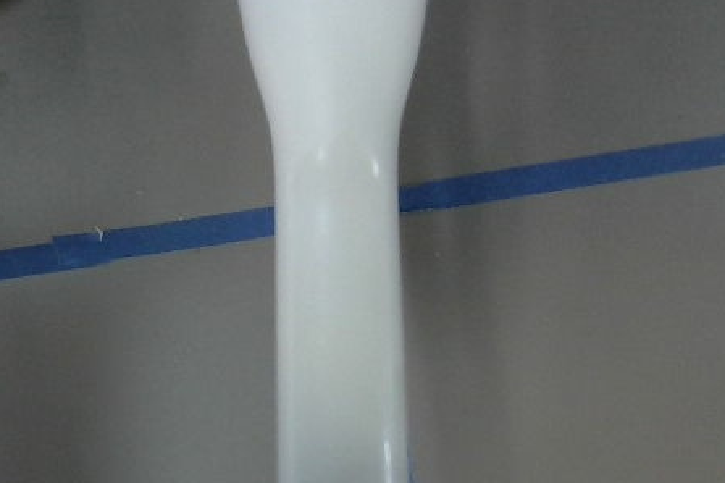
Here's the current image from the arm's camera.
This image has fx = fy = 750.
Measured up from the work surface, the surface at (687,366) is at 0.000 meters.
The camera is 0.239 meters above the work surface.
